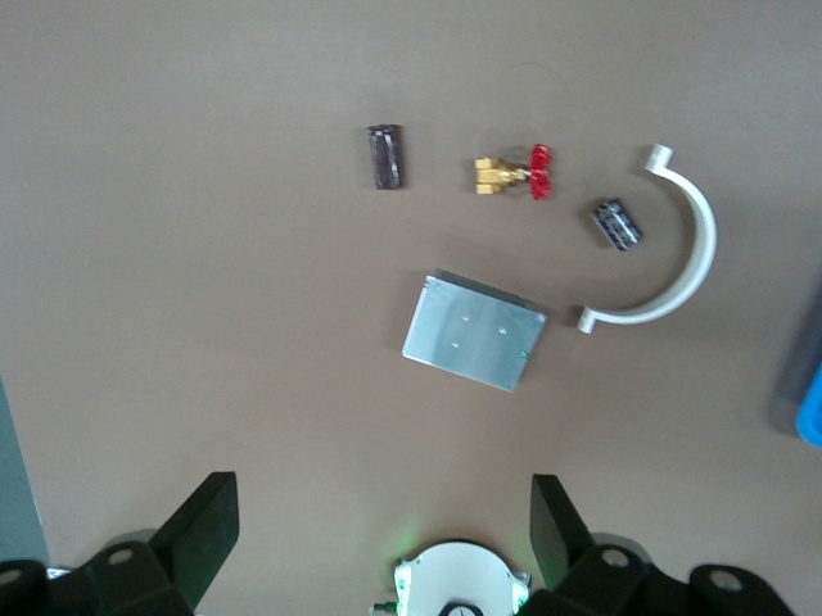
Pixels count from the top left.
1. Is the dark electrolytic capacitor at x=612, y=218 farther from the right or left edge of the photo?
Left
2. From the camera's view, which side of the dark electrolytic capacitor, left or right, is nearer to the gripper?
Left
